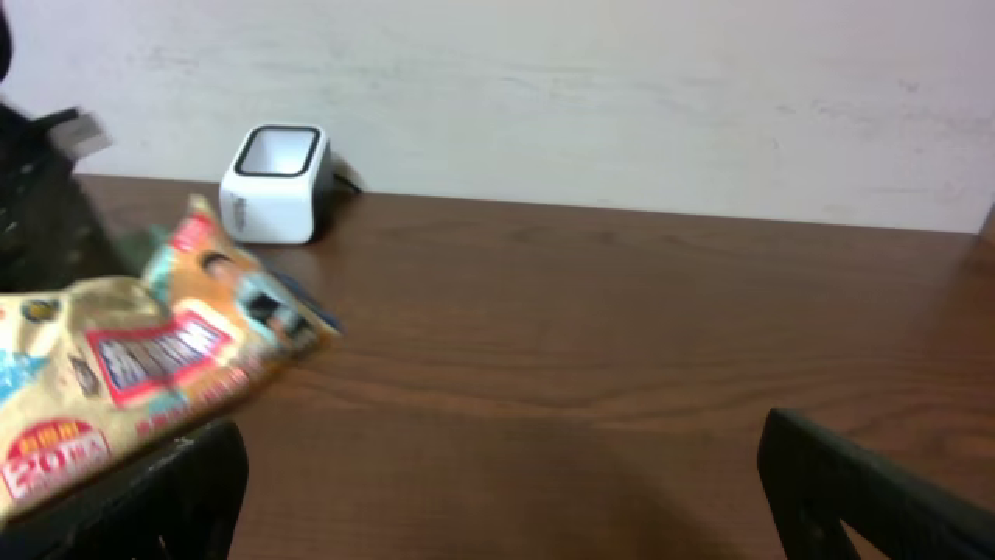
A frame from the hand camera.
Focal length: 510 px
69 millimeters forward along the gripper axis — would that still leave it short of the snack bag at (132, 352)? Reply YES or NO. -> YES.
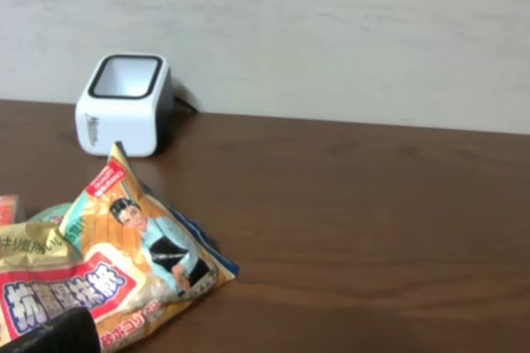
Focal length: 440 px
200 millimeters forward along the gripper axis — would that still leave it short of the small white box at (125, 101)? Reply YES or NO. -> YES.
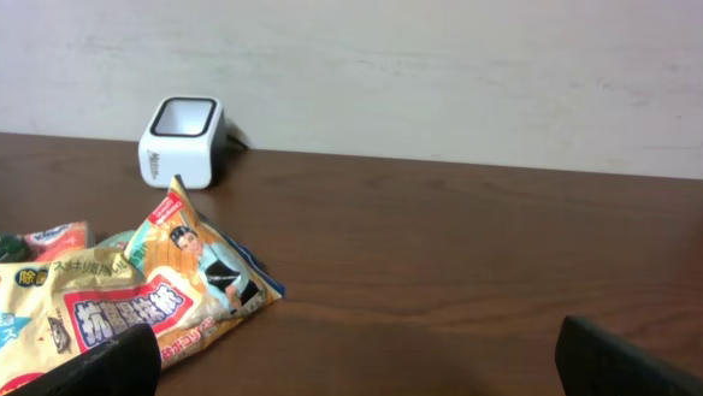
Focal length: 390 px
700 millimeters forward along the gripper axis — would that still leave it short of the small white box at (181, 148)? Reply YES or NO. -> NO.
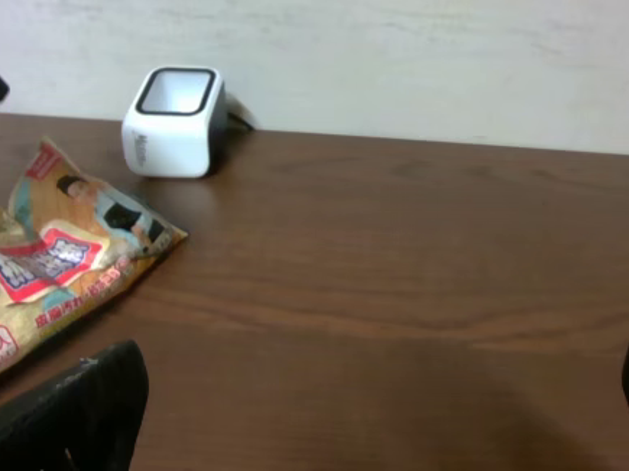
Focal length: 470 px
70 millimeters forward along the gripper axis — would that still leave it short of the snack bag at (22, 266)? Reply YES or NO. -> YES.
